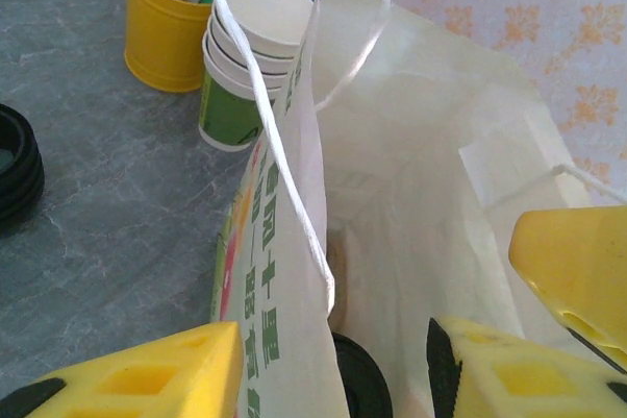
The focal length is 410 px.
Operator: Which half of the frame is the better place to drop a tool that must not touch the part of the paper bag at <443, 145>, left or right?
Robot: left
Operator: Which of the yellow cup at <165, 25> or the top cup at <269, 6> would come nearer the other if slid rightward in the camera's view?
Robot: the yellow cup
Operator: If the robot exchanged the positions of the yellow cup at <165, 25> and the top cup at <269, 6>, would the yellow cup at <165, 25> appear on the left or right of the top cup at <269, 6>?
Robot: right
